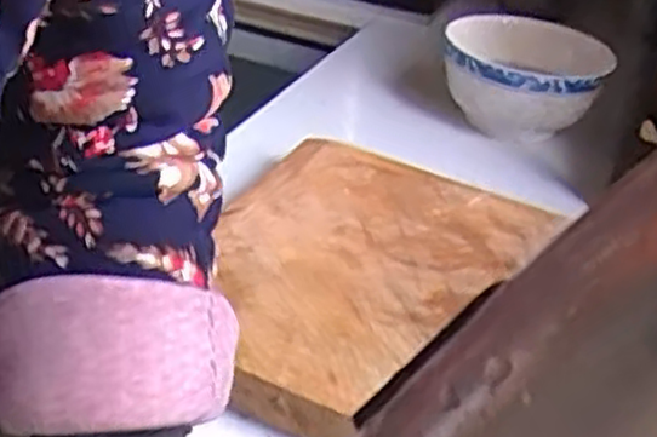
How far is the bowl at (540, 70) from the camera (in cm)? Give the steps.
Opposite edges: (443, 62), (617, 62)
True size: about 16.3 cm
Size in pixels = 617 - 443 = 174 px
Focal length: about 880 px
Distance = focal length * true size / size in pixels = 880 * 16.3 / 174 = 82.4 cm
